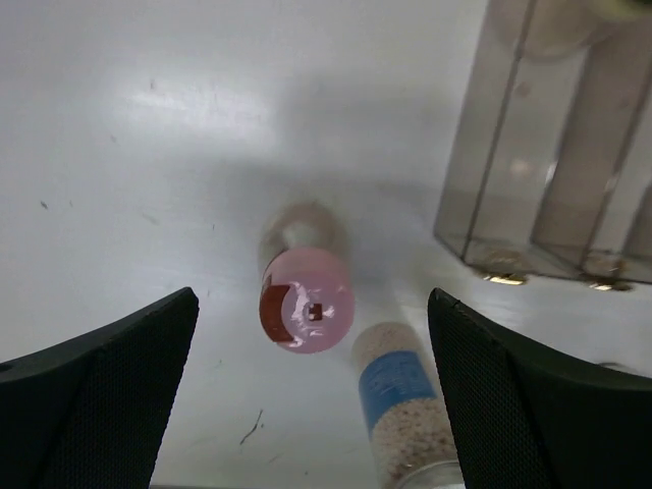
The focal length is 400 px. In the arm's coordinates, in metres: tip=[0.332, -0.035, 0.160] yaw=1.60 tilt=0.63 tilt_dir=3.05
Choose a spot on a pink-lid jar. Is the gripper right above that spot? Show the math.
Pink-lid jar: at (307, 295)
Where the gripper would land: (304, 253)
Offset right in the picture ≈ 0.000 m
Offset up in the picture ≈ -0.018 m
Picture right, in the arm's axes = (cos(yaw), sin(yaw)) = (cos(1.60), sin(1.60)) = (-0.029, 1.000)
Picture up, in the arm's axes = (-sin(yaw), cos(yaw)) = (-1.000, -0.029)
Move = offset right · picture right + offset up · picture up = 0.000 · (-0.029, 1.000) + (-0.018) · (-1.000, -0.029) = (0.018, 0.001) m
Target = tip + move = (0.332, -0.035) + (0.018, 0.001) = (0.350, -0.034) m
Distance to move = √(0.018² + 0.001²) = 0.018 m
Lined up (within 0.02 m)? 0.018 < 0.02, so yes
